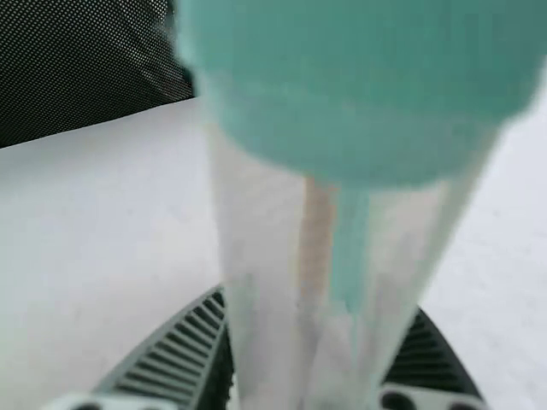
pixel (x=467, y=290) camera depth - 26.2 cm
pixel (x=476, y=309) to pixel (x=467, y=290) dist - 1.4 cm
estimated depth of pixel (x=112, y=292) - 28.3 cm
